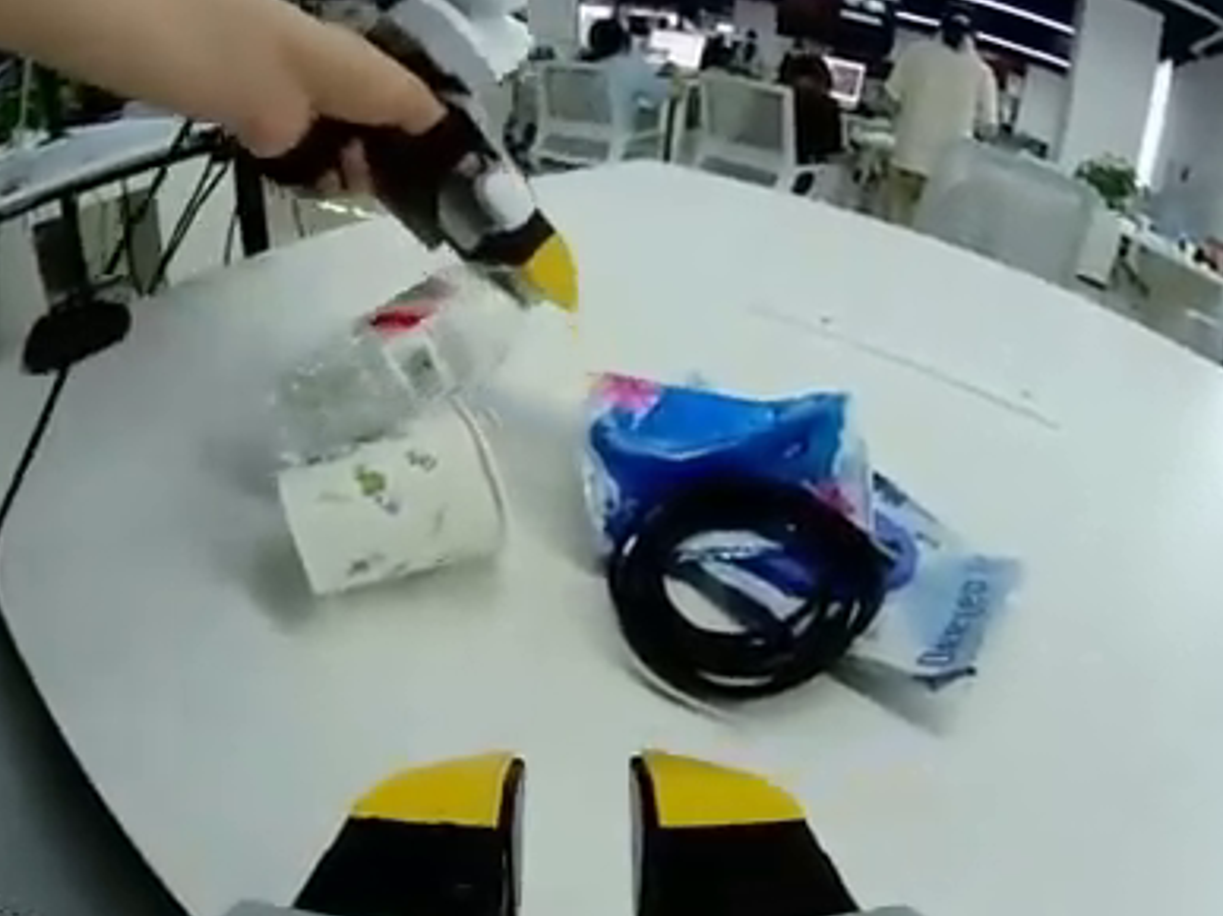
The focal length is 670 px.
The blue plastic packet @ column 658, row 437 stays where it is. Does the bottle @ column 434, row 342 need to be moved left or right to reach it?
1: left
2: right
-> 2: right
Looking from the bottle in the image, is the paper cup up or down?
1: up
2: down
-> 2: down
Is the paper cup too wide for fingers limited to a 0.9 in opening?
1: No
2: Yes
-> 2: Yes
Compared with the paper cup, is the blue plastic packet further right or left in the photo?
1: left
2: right
-> 2: right
